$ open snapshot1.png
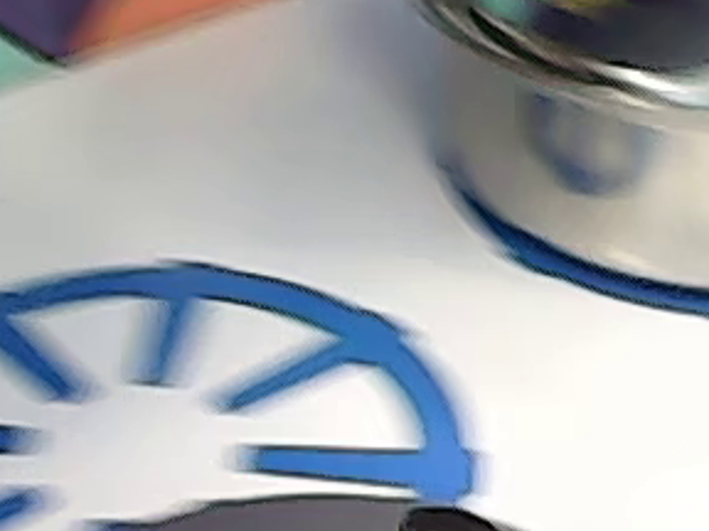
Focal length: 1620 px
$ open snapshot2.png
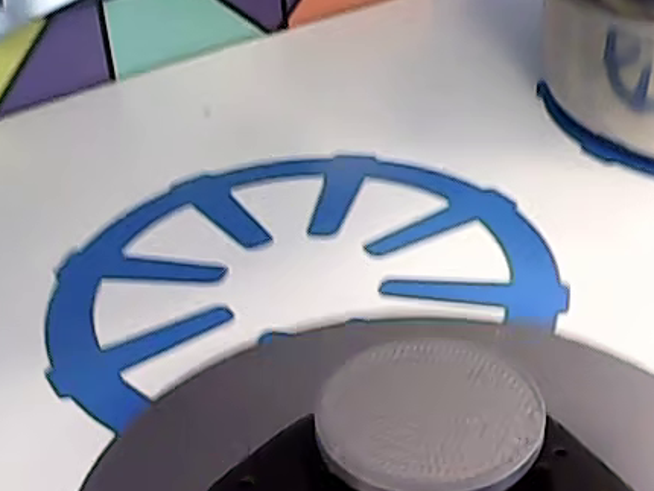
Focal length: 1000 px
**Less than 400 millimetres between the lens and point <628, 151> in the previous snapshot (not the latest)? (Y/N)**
Y

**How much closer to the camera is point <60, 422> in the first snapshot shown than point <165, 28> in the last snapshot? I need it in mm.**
54 millimetres

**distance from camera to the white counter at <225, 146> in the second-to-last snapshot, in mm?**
roughly 320 millimetres

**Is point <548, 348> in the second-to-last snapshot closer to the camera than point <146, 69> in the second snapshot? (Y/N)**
Y

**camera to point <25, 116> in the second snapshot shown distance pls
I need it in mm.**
roughly 286 millimetres

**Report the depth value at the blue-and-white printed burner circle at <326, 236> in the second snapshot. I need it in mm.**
roughly 215 millimetres

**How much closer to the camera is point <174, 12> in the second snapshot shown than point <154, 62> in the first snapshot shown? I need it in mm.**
56 millimetres

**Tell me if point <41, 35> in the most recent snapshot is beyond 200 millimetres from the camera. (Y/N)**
Y

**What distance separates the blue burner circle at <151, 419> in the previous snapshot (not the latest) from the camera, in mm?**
roughly 244 millimetres

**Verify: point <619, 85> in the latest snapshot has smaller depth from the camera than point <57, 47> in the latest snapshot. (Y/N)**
Y

